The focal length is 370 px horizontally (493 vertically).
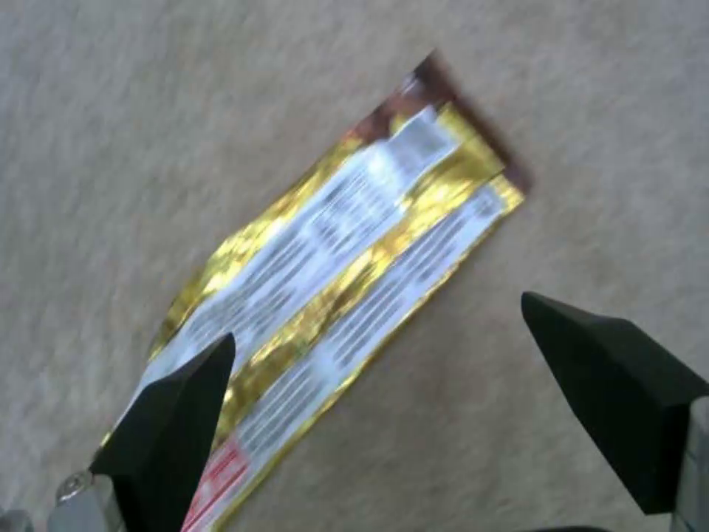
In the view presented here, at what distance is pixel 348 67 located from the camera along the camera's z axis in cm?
18.7

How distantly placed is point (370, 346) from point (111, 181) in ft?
0.45

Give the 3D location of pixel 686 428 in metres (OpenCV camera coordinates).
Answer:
(0.066, 0.025, 0.072)

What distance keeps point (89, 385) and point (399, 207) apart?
5.55 inches

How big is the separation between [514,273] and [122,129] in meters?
0.19

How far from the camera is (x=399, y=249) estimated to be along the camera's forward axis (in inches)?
6.10

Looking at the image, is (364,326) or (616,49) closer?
(364,326)

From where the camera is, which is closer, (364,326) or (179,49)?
(364,326)

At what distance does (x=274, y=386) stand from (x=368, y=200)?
70 mm

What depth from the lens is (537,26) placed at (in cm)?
19.2

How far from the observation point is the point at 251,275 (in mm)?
152

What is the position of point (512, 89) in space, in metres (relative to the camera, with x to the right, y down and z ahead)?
(0.080, -0.064, 0.182)

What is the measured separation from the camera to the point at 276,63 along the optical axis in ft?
0.62

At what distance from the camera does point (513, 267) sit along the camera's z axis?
15.8cm

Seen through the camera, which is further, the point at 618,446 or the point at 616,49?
the point at 616,49

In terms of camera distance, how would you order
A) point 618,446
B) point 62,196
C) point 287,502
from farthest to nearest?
point 62,196
point 287,502
point 618,446

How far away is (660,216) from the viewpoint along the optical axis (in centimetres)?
16.3

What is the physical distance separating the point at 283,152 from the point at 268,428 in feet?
0.31

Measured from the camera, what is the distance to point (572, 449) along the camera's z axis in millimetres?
139

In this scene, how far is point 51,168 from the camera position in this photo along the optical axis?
0.572 ft

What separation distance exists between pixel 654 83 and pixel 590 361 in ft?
0.51

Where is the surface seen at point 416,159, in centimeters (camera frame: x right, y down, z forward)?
(2.8, -3.4, 16.6)

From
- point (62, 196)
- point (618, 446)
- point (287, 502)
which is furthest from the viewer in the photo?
point (62, 196)
